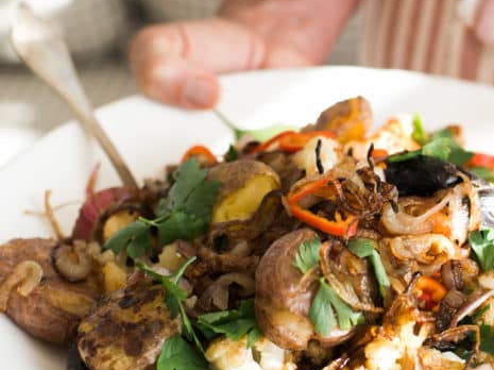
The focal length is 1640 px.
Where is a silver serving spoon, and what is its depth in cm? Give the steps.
Position in the image: (62, 78)
Edges: (18, 7), (136, 188)
Size in pixels = sqrt((136 - 18)**2 + (188 - 7)**2) = 216 px
True size ~ 11.0 cm
Distance from the camera = focal length * true size / size in pixels = 1640 * 11.0 / 216 = 83.5 cm
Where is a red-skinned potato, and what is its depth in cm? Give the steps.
Position in the image: (288, 295)
Edges: (278, 237), (299, 350)
Size in pixels = sqrt((299 - 278)**2 + (350 - 237)**2) = 115 px
True size ~ 4.4 cm
Distance from the camera = focal length * true size / size in pixels = 1640 * 4.4 / 115 = 62.7 cm
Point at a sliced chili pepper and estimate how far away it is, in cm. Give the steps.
Position in the image: (288, 141)
Edges: (250, 149), (331, 133)
Size in pixels = sqrt((331 - 250)**2 + (149 - 133)**2) = 83 px
True size ~ 3.8 cm
Distance from the camera = focal length * true size / size in pixels = 1640 * 3.8 / 83 = 75.1 cm
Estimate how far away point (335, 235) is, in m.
0.662
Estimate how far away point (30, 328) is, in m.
0.677
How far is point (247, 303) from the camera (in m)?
0.662
